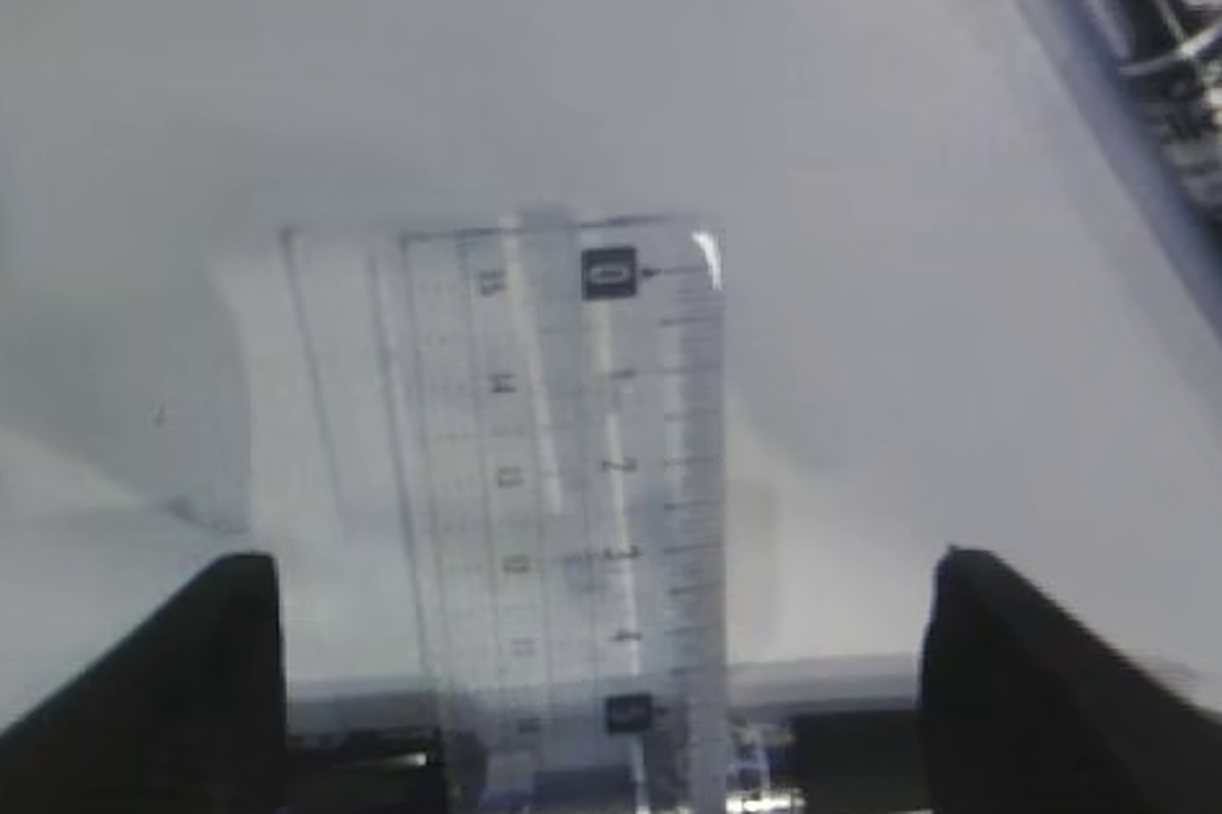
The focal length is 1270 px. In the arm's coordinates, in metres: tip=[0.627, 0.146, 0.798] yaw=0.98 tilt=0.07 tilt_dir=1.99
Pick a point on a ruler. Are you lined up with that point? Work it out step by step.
Ruler: pixel (569, 510)
Where the gripper would land: (597, 529)
Offset right in the picture ≈ -0.003 m
Offset up in the picture ≈ 0.003 m
Picture right, in the arm's axes = (cos(yaw), sin(yaw)) = (cos(0.98), sin(0.98)) = (0.557, 0.830)
Picture up, in the arm's axes = (-sin(yaw), cos(yaw)) = (-0.830, 0.557)
Move = offset right · picture right + offset up · picture up = -0.003 · (0.557, 0.830) + 0.003 · (-0.830, 0.557) = (-0.004, -0.001) m
New position = tip + move = (0.627, 0.146) + (-0.004, -0.001) = (0.623, 0.145) m
Length of the move = √((-0.004)² + (-0.001)²) = 0.004 m
Lined up (within 0.02 m)? 0.004 < 0.02, so yes
